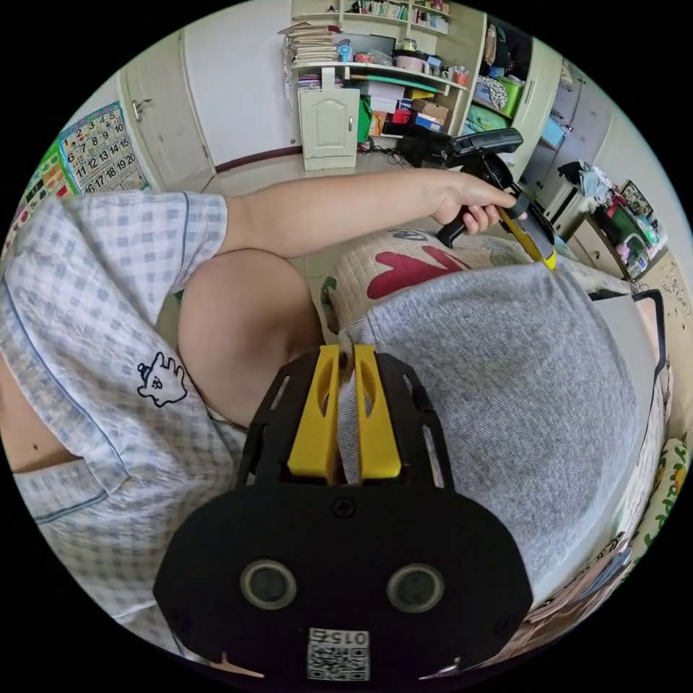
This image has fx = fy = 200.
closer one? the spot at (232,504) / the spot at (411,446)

the spot at (232,504)

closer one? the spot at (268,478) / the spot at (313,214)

the spot at (268,478)

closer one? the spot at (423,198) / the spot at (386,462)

the spot at (386,462)

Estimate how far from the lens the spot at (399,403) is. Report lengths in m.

roughly 0.082 m

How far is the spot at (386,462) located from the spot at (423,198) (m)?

roughly 0.260 m

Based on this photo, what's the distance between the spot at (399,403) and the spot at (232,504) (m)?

roughly 0.071 m

